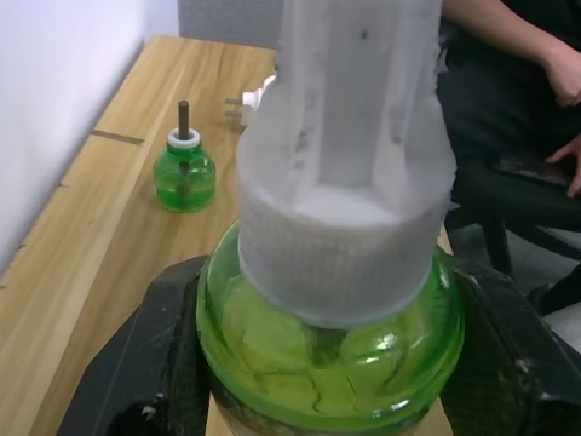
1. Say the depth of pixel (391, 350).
64mm
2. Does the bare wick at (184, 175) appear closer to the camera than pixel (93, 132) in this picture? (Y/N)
Y
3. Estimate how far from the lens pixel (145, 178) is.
356mm
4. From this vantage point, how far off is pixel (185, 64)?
489mm
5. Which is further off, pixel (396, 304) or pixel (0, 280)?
Pixel (0, 280)
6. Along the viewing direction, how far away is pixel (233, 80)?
481mm
